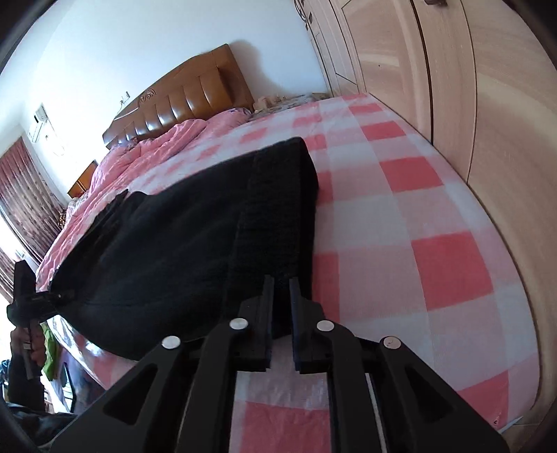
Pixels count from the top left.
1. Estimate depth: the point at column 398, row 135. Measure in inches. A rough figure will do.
10 inches.
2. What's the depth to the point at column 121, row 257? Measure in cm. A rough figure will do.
Around 25 centimeters.
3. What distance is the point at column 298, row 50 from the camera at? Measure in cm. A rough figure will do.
Around 125 centimeters.
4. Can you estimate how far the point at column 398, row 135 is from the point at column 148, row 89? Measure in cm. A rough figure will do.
Around 219 centimeters, point to point.
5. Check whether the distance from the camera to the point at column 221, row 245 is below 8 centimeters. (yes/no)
no
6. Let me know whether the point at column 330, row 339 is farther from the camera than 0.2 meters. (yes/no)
no
